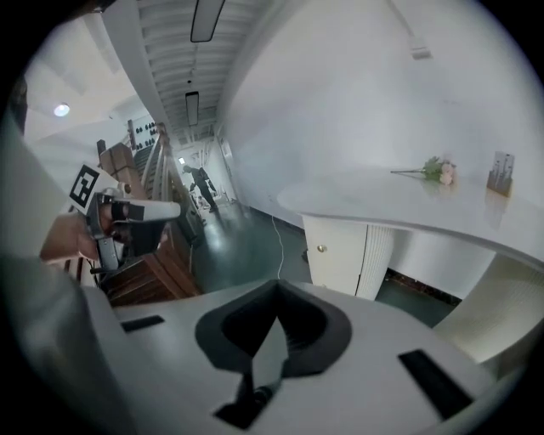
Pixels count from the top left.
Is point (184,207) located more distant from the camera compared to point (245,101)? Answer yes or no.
yes
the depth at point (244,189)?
around 9.5 ft
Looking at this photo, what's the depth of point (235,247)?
around 5.5 ft
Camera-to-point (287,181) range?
around 4.5 ft
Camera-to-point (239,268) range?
around 4.3 ft
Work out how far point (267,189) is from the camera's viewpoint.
around 6.2 ft
